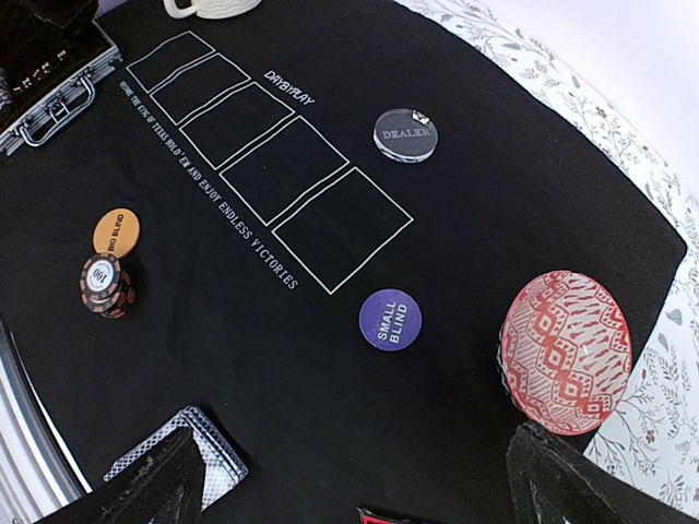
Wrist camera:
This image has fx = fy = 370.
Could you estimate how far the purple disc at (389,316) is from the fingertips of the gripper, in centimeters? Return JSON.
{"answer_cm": 18.3}
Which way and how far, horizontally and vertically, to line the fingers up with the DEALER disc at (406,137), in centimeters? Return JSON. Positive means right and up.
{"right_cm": 5.1, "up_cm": 5.0}
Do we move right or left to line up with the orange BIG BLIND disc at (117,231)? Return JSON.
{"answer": "left"}
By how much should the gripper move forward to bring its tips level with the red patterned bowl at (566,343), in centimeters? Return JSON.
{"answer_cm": 14.8}
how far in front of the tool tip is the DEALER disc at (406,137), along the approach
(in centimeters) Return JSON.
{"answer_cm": 28.6}
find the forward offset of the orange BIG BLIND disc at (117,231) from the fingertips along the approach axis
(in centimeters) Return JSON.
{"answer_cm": 20.4}
